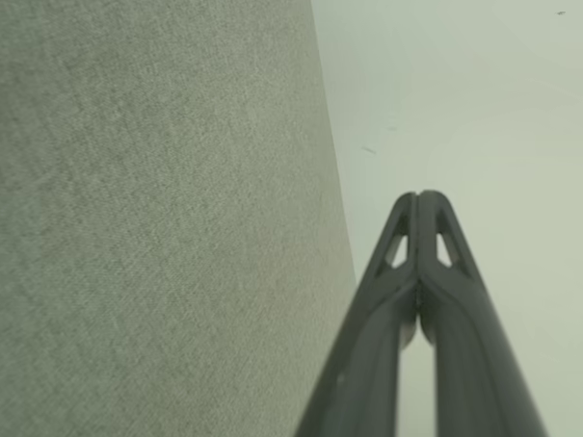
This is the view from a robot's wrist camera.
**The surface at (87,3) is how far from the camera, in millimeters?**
About 186 mm

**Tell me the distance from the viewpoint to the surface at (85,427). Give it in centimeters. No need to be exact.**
About 19 cm

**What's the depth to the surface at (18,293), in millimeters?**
About 169 mm

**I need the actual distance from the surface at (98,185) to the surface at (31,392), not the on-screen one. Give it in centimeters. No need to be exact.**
About 7 cm

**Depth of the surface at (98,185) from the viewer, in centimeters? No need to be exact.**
About 20 cm

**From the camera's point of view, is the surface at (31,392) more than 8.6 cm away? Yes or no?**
Yes

